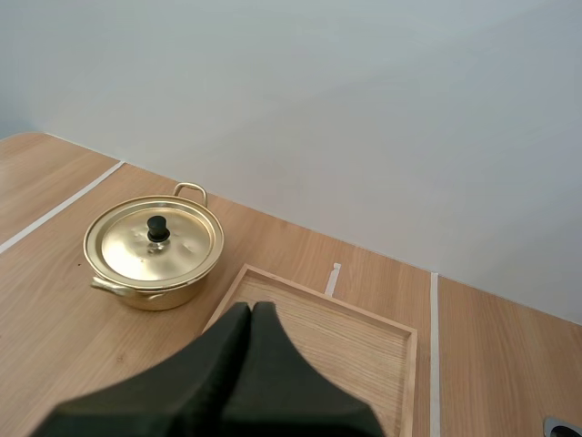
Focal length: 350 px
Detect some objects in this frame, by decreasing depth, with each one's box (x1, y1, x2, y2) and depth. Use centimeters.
- wooden tray: [205, 265, 417, 437]; 45.2 cm
- gold pot with lid: [84, 183, 225, 310]; 42.9 cm

